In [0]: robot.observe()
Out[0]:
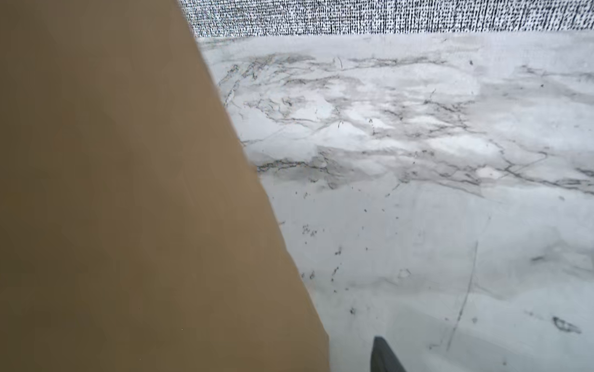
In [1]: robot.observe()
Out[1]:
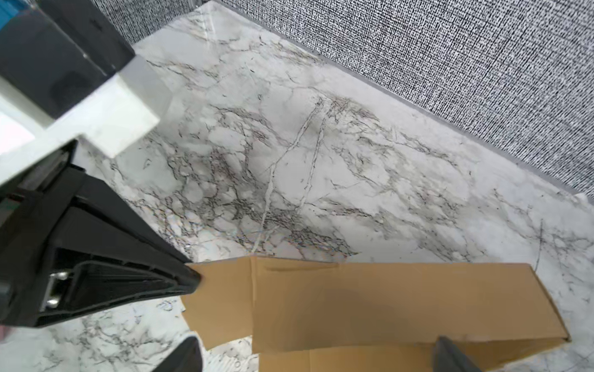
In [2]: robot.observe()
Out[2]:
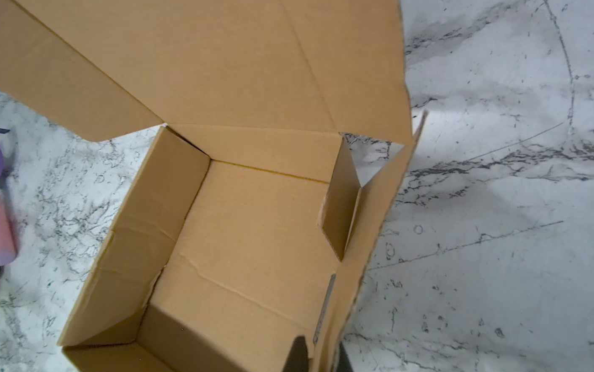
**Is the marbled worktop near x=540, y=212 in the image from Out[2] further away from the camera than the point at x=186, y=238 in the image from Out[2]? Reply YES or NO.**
NO

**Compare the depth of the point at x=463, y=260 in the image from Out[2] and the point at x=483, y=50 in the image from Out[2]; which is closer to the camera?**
the point at x=463, y=260 in the image from Out[2]

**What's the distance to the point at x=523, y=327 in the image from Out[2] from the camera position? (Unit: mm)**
around 140 mm

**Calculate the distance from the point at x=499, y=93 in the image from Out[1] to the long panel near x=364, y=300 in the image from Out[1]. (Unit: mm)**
around 434 mm

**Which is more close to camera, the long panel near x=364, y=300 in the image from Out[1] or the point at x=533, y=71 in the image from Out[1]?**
the long panel near x=364, y=300 in the image from Out[1]

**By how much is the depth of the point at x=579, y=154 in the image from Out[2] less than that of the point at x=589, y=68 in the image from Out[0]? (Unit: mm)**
60 mm

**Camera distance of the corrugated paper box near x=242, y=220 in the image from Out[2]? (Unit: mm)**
around 225 mm

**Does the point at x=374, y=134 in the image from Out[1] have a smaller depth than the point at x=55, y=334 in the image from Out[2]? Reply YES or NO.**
NO

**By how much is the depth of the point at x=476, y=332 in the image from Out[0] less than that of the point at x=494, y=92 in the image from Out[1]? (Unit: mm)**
321 mm

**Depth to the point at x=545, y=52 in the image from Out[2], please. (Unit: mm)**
around 166 mm

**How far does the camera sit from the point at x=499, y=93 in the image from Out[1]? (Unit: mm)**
around 430 mm

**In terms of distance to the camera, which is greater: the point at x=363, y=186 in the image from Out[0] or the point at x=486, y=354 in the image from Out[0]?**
the point at x=363, y=186 in the image from Out[0]

